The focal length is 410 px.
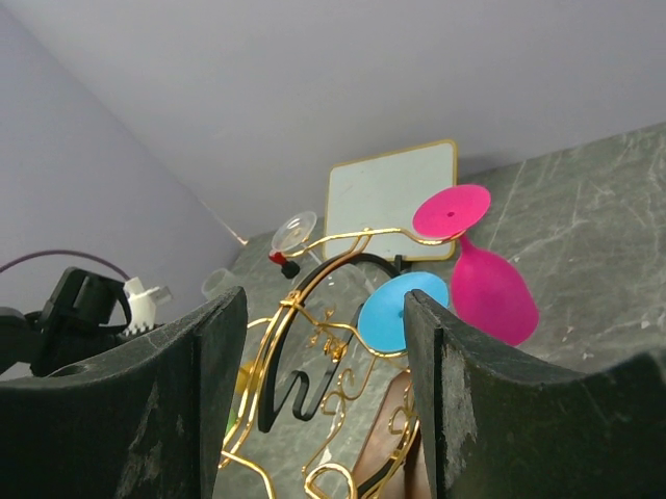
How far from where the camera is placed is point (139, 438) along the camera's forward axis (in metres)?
0.07

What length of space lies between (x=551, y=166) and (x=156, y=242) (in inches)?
35.15

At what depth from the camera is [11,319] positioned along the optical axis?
446mm

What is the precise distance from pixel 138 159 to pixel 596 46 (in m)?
0.98

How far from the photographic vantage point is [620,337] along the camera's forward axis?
472 mm

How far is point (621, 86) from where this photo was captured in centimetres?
63.9

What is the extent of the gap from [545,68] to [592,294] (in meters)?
0.37

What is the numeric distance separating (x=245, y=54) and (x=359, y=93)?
23.0cm

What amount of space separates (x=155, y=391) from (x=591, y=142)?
827 mm

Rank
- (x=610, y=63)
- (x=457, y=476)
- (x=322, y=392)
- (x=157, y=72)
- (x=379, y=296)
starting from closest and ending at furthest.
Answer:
(x=457, y=476)
(x=379, y=296)
(x=322, y=392)
(x=610, y=63)
(x=157, y=72)

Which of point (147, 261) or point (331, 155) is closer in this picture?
point (331, 155)

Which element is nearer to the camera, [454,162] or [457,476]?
[457,476]

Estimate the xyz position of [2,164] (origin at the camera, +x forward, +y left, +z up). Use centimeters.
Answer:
(78.2, 65.4, 15.8)

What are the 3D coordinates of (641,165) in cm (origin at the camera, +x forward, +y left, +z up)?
(62.4, -46.4, 12.5)

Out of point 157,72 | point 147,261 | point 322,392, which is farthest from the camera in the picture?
point 147,261

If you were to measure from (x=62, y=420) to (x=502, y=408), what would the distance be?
0.208ft

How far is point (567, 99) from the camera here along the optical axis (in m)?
0.68

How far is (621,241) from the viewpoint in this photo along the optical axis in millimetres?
556

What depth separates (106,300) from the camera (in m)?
0.52

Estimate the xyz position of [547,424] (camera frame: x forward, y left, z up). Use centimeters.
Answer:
(5.3, -2.7, -2.3)

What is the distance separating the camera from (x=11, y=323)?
44.4 centimetres

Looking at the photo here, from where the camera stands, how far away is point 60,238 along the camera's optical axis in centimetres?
84.2

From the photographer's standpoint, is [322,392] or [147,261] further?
[147,261]
